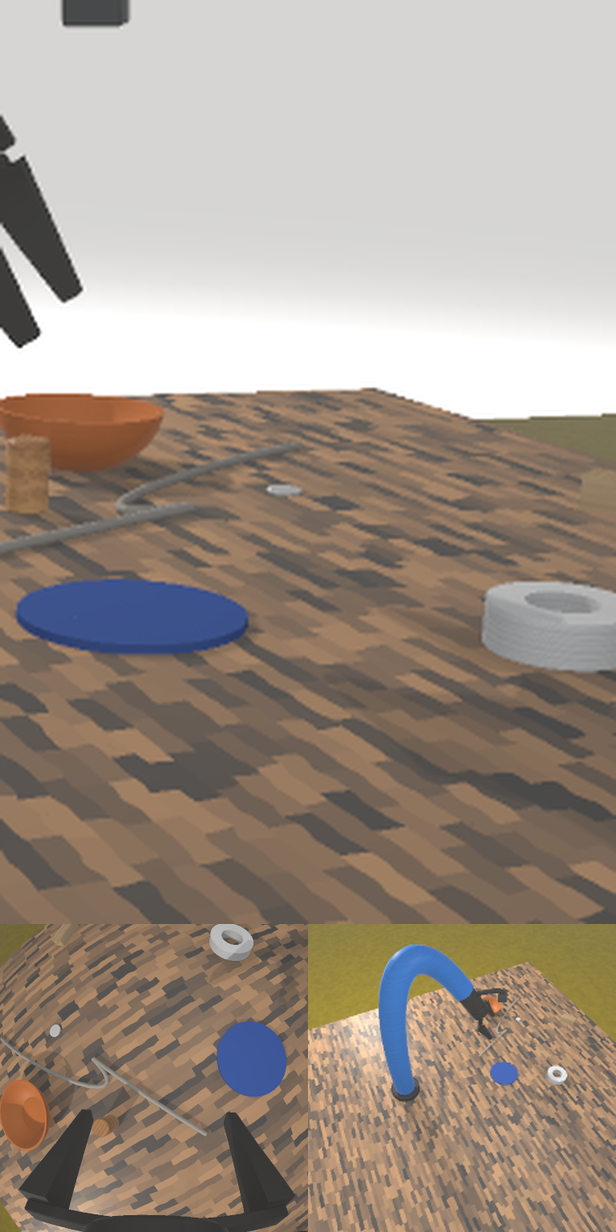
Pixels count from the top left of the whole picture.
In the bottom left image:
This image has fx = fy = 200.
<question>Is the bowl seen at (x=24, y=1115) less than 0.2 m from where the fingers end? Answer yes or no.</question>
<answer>no</answer>
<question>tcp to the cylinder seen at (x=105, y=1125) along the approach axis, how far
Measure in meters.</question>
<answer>~0.053 m</answer>
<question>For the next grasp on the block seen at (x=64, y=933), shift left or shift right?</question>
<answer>left</answer>
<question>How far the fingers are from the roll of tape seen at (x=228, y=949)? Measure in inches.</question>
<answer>~9.5 in</answer>
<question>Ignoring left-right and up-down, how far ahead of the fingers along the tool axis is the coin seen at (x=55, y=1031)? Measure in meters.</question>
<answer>~0.156 m</answer>
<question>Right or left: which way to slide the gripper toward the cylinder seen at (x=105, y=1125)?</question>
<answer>left</answer>
